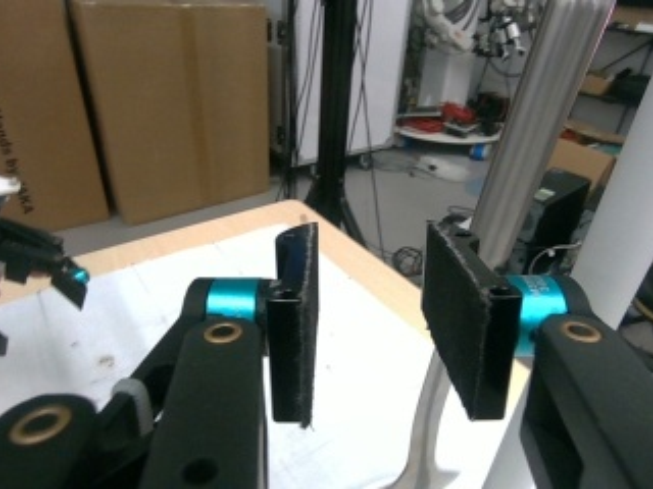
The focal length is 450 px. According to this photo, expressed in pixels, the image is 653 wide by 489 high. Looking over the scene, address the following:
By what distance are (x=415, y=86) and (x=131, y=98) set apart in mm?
2079

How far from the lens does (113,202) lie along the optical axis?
2.058 metres

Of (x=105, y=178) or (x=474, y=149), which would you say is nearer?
(x=105, y=178)

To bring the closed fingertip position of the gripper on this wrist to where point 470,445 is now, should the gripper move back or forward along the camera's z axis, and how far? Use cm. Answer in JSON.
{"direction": "forward", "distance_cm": 32.1}

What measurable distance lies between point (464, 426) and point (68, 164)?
1.894 meters

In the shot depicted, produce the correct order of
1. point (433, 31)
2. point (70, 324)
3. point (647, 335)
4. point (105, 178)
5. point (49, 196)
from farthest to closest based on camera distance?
point (433, 31) → point (105, 178) → point (49, 196) → point (647, 335) → point (70, 324)

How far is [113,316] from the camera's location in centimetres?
56.8

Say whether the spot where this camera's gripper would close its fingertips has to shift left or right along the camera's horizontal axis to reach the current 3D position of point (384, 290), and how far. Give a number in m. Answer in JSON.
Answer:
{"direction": "right", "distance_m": 0.077}

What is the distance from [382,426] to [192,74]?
1.775 meters

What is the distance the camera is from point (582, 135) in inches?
102.42

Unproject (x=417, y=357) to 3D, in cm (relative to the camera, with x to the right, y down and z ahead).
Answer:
(10.9, 13.5, 53.1)

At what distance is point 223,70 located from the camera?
191.9cm

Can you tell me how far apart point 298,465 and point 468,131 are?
290.6 centimetres

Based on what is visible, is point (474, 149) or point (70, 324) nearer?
point (70, 324)

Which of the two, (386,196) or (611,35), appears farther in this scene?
(611,35)

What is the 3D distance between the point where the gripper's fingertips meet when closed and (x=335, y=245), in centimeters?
64.7

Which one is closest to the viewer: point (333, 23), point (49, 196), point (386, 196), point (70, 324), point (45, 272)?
point (45, 272)

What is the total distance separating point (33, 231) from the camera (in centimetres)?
40.1

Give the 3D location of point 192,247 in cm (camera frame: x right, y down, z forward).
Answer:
(-22.0, 0.5, 73.0)

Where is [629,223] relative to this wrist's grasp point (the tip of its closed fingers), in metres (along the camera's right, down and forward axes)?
(0.080, -0.013, 0.016)

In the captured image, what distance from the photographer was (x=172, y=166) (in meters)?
1.973

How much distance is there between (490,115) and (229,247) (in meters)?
2.997

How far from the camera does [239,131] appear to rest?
2097mm

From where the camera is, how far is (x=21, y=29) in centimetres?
153.2

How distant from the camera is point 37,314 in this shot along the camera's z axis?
0.564 m

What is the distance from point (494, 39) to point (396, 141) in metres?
0.872

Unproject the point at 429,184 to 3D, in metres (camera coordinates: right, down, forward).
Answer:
(0.605, -0.354, 2.604)
